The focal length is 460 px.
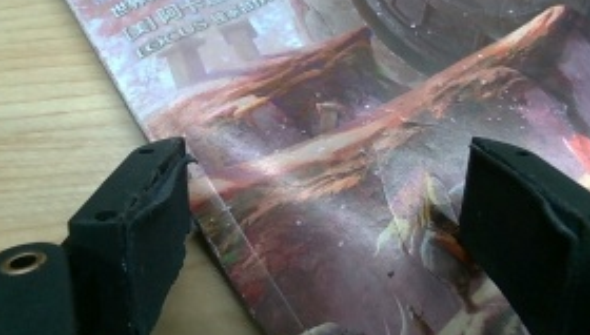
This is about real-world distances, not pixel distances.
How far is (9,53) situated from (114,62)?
0.033 metres

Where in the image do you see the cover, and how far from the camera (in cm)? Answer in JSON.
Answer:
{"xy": [384, 102], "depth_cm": 11.0}

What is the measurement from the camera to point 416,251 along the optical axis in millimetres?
95

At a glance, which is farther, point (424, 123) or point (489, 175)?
point (424, 123)

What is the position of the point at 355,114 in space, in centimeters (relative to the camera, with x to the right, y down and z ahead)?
(1.4, -1.2, 10.7)

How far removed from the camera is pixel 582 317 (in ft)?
0.223

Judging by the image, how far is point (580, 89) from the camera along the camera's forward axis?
0.380 feet

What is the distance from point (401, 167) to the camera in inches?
4.03

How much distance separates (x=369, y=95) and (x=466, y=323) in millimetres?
54

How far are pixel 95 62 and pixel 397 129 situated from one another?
0.282 ft

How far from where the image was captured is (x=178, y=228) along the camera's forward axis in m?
0.083

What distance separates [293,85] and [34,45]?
7.9 cm

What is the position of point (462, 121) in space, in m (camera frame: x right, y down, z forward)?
(0.039, -0.011, 0.108)

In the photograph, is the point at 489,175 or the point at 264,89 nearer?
the point at 489,175

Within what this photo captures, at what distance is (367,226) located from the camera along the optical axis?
9.6 cm

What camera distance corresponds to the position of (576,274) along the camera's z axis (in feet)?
0.217

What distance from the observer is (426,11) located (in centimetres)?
12.9
